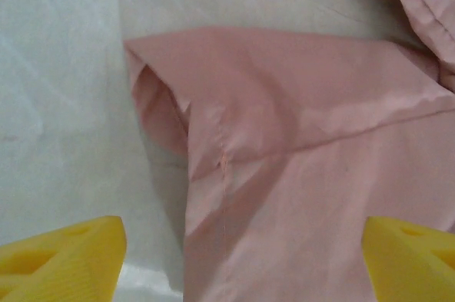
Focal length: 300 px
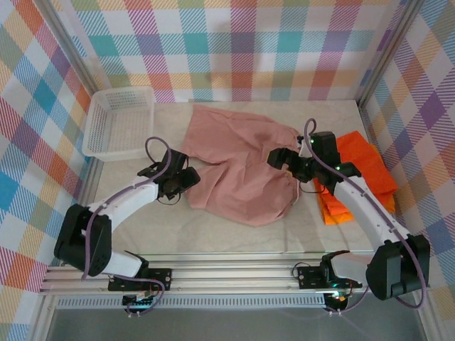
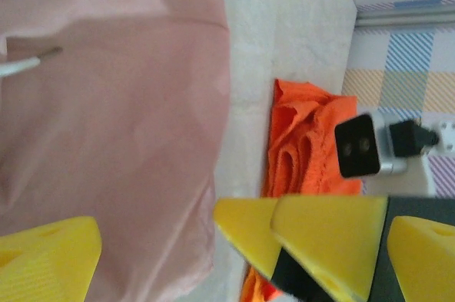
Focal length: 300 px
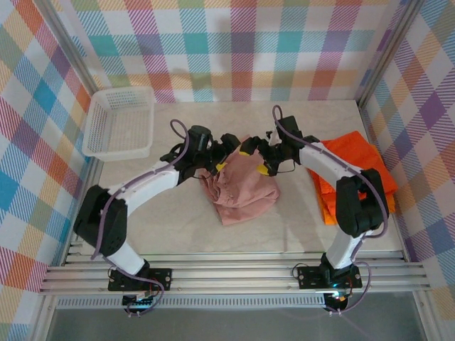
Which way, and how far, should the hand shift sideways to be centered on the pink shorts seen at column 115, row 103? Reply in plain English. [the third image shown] Best guess: 8 centimetres to the left.
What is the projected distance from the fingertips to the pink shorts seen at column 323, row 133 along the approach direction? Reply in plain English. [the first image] Around 5 centimetres forward.
